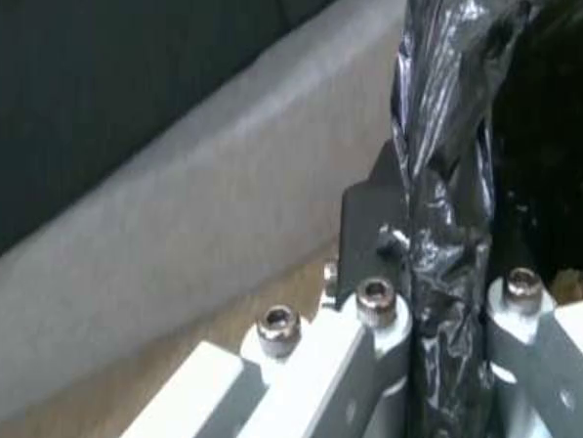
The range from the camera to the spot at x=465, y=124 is 9.8 cm.
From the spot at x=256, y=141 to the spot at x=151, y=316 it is 14.5 cm.
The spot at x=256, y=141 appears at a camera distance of 33.6 cm.
